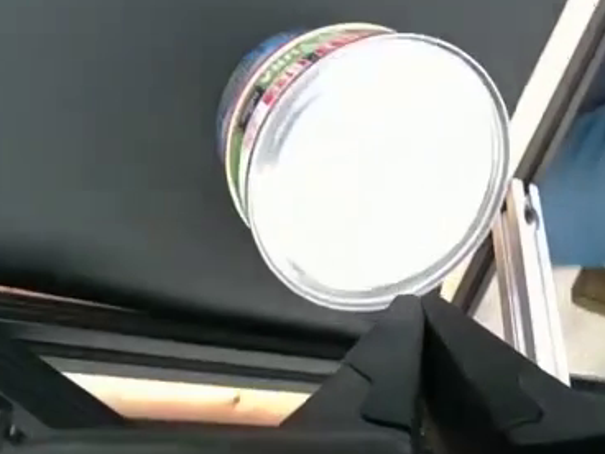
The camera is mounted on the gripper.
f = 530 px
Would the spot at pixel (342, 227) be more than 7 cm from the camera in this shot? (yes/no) Yes.
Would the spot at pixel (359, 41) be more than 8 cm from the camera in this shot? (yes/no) Yes.
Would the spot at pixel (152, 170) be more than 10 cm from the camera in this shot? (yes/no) Yes.
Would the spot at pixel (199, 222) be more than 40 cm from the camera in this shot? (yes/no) No.
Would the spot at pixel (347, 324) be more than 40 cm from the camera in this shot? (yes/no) No.
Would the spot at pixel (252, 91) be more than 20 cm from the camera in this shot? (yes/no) No.
